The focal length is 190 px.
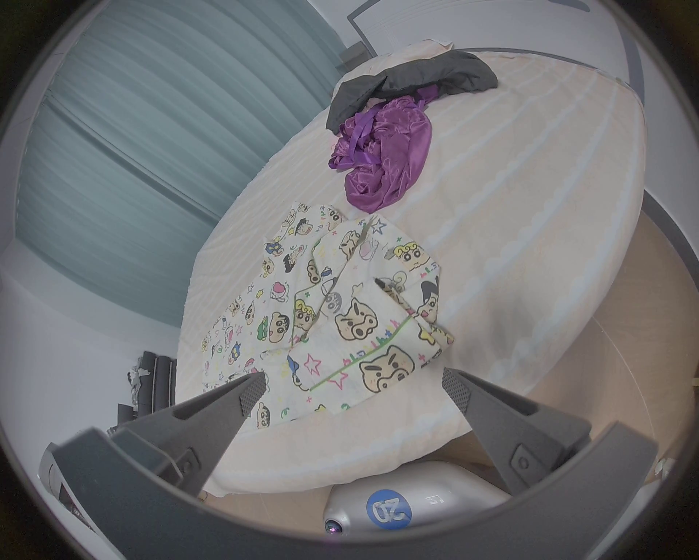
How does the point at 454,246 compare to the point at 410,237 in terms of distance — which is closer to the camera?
the point at 454,246

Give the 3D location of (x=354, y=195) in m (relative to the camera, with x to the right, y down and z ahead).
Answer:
(0.009, -0.138, 0.292)

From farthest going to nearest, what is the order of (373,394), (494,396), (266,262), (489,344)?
(266,262) → (373,394) → (489,344) → (494,396)

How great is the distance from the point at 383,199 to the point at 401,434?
0.31 m

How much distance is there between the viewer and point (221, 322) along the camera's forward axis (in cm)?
45.1

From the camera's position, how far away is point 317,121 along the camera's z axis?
0.82 meters

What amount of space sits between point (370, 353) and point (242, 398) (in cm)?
13.3

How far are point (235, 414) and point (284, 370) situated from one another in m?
0.20

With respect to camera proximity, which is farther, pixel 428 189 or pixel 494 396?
pixel 428 189

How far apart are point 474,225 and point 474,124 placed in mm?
247

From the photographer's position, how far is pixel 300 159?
0.65 m

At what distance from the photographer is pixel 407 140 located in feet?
0.97

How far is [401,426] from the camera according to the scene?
0.15 meters

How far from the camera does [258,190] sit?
0.81 metres

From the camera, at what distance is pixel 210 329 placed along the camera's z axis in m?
0.48

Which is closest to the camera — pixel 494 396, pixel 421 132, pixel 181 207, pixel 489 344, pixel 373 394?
pixel 494 396

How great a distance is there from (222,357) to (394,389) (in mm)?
425

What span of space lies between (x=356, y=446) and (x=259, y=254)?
0.47m

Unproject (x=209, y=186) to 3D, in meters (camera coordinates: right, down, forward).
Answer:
(-1.085, -0.723, 1.158)

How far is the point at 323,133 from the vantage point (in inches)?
25.71

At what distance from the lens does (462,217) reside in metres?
0.20

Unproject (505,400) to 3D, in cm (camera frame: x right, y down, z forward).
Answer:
(5.3, 4.1, 4.6)
